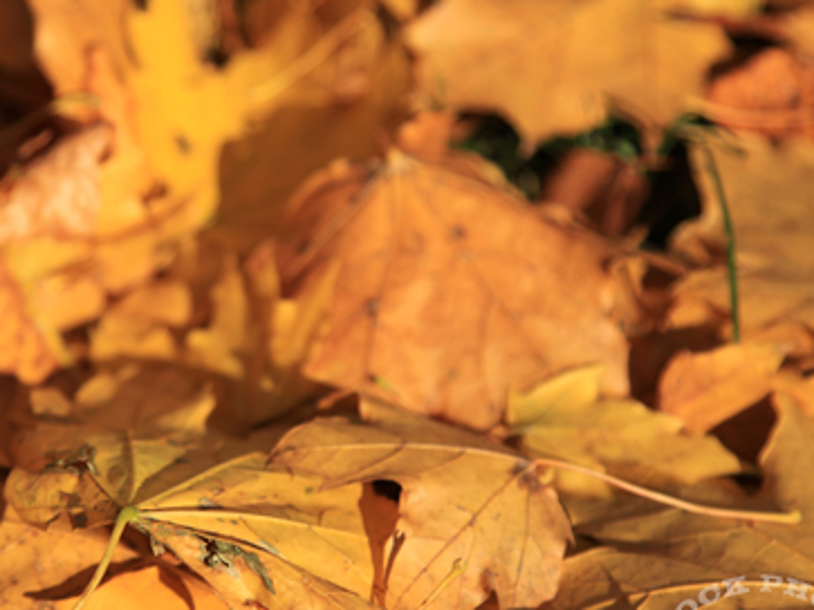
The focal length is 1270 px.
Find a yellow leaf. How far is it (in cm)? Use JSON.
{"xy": [563, 48], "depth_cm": 46.7}
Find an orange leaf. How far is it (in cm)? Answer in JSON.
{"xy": [447, 288], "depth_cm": 40.5}
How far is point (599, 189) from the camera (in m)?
0.47
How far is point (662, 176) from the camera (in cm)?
48.0
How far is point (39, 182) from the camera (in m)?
0.41
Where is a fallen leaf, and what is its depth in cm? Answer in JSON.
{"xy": [223, 528], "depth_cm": 31.1}
